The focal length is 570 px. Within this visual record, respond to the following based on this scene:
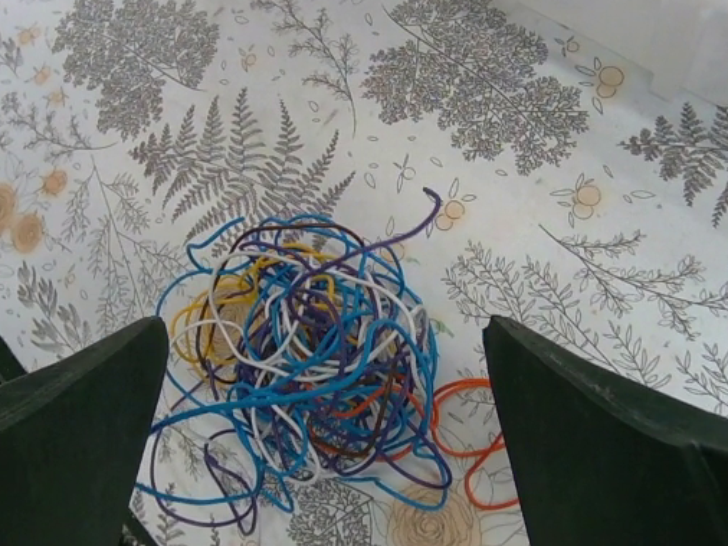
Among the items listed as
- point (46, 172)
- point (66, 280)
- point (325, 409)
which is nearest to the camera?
point (325, 409)

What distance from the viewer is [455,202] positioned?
0.925 feet

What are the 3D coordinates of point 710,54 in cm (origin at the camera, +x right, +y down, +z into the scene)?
(13.0, -8.2, 21.6)

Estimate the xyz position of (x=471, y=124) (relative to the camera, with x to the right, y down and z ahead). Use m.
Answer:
(0.054, -0.075, 0.288)

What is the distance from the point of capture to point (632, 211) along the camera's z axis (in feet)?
0.84

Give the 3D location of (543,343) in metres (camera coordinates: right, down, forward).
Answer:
(0.038, 0.015, 0.124)

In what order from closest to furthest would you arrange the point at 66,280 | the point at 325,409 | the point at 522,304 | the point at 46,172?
the point at 325,409 → the point at 522,304 → the point at 66,280 → the point at 46,172

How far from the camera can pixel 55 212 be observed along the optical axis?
0.37 meters

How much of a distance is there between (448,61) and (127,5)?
245 millimetres

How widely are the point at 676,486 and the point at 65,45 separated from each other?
0.46 m

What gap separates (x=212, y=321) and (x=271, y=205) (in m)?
0.07

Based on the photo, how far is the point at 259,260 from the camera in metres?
0.27

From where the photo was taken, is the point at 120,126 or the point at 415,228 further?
the point at 120,126

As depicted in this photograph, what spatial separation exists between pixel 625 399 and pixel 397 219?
0.668 feet

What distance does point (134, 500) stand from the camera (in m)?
0.30

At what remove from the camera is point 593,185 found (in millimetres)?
263

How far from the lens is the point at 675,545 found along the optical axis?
0.07m

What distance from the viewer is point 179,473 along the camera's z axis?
0.30m

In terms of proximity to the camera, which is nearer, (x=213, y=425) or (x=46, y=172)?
(x=213, y=425)

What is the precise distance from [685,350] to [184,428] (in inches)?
9.56

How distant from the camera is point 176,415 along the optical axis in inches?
11.88

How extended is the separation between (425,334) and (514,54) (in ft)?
0.49

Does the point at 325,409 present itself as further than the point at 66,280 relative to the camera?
No
